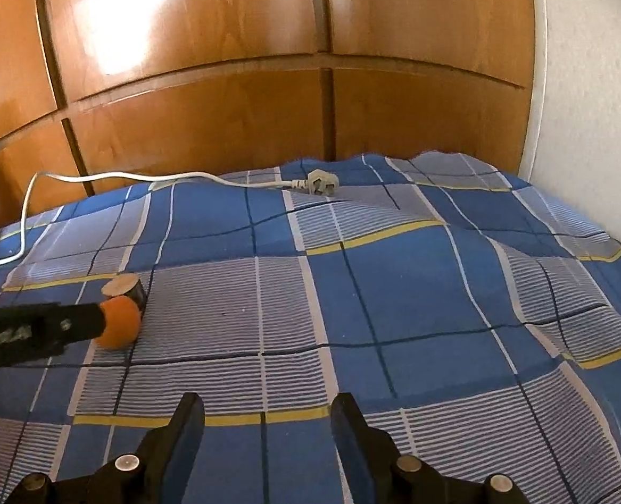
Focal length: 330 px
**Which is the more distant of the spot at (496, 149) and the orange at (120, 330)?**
The spot at (496, 149)

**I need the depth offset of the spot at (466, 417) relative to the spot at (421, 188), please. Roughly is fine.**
Around -247 mm

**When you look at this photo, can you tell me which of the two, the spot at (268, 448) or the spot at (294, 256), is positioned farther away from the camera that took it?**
The spot at (294, 256)

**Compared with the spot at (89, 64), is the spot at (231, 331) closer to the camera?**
Yes

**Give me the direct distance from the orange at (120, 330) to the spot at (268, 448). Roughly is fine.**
Around 127 mm

